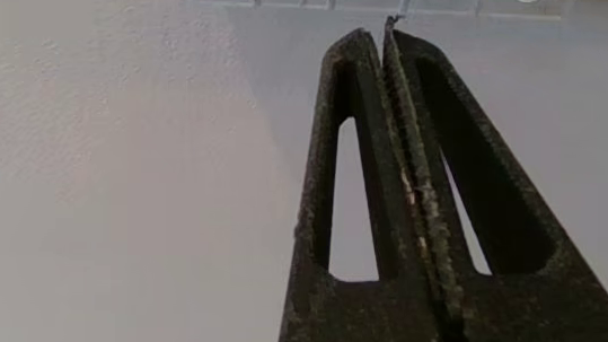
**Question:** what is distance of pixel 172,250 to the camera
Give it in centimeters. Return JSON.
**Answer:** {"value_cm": 24.6}

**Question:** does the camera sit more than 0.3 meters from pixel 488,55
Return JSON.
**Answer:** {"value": false}

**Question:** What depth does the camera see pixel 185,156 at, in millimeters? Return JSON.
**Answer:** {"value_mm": 209}

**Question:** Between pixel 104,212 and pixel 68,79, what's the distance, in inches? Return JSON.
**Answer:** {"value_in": 2.3}

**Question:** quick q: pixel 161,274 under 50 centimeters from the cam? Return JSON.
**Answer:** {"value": true}

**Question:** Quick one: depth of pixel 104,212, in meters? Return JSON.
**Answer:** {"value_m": 0.227}

